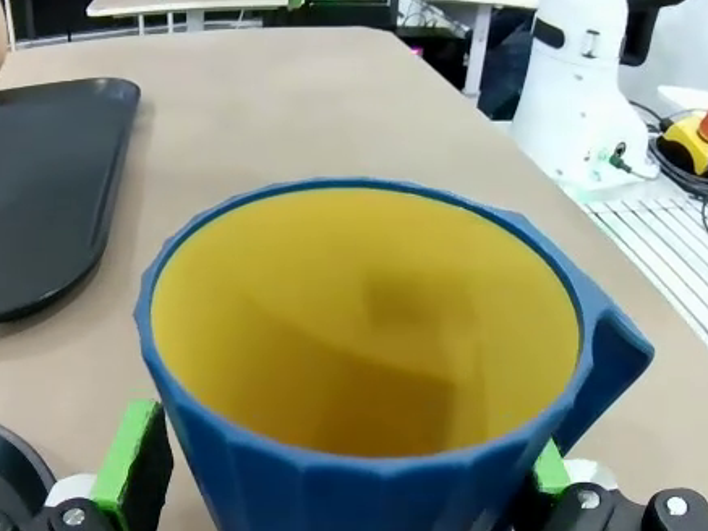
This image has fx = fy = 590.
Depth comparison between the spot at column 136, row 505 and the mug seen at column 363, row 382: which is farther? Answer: The mug seen at column 363, row 382
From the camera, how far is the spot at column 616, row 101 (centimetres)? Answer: 66.0 cm
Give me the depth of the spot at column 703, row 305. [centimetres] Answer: 52.5 cm
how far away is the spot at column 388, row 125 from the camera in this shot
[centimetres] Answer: 46.7 cm
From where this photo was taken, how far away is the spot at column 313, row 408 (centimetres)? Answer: 14.9 cm
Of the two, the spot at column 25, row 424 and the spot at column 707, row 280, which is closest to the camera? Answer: The spot at column 25, row 424
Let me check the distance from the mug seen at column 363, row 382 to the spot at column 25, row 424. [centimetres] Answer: 14.8 cm
